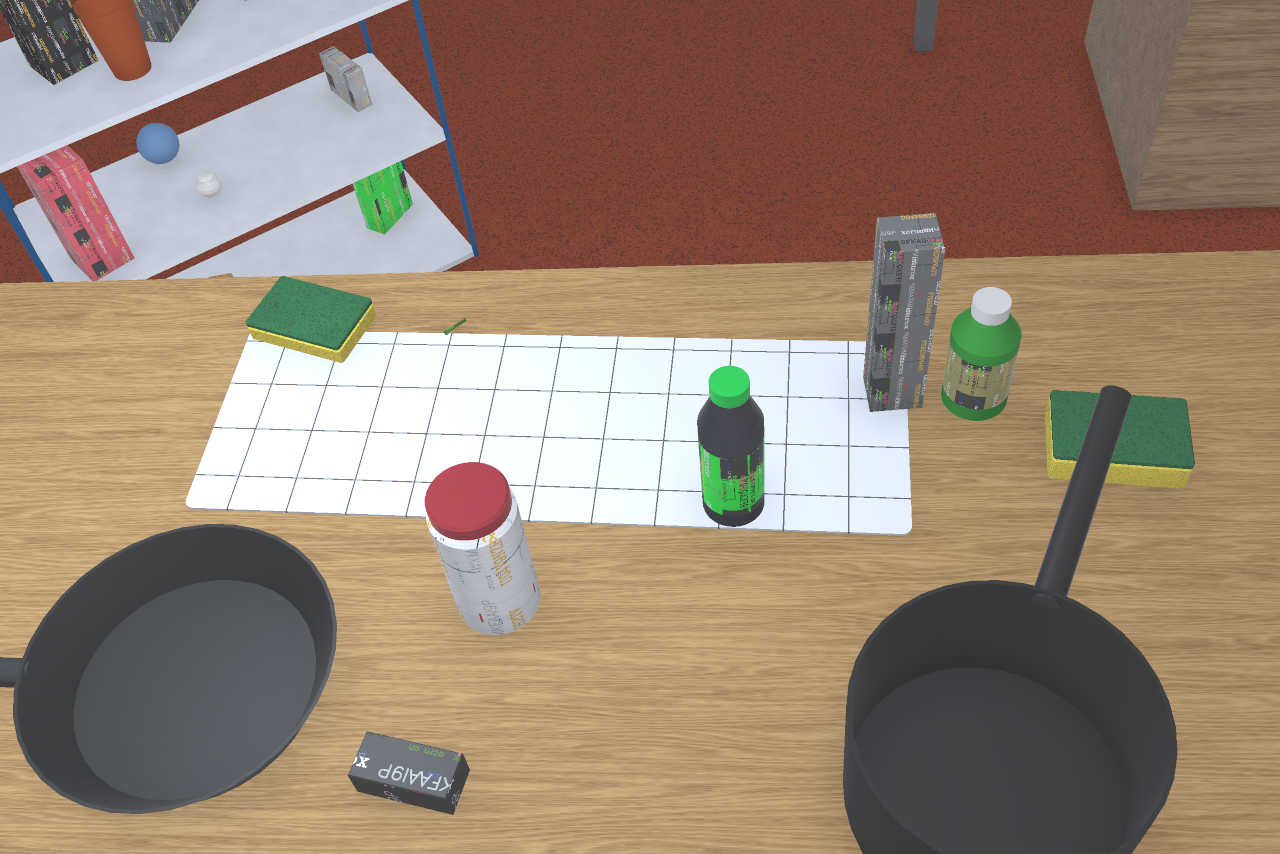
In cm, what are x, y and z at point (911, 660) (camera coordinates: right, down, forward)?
(19.4, 16.7, 92.5)

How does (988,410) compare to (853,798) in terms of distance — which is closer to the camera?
(853,798)

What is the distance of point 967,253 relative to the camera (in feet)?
7.35

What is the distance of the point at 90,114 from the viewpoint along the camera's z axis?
5.861ft

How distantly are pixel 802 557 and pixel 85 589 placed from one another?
1.848ft

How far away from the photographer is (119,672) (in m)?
1.00

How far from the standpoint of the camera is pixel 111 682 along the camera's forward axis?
3.281 feet

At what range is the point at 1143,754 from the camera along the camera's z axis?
846mm

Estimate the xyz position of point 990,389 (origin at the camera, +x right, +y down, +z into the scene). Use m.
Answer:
(0.288, -0.031, 1.066)

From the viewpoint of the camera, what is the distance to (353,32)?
2.80 meters

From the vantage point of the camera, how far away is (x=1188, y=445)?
1025mm

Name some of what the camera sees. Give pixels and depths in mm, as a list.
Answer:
- pot (1010, 708): 929 mm
- bottle (731, 450): 968 mm

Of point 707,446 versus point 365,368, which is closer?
point 707,446

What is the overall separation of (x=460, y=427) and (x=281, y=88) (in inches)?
71.16

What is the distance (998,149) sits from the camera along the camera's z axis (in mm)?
2401

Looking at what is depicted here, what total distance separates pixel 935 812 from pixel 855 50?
2029 mm

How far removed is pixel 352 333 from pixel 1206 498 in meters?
0.75

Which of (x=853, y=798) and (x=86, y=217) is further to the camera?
(x=86, y=217)
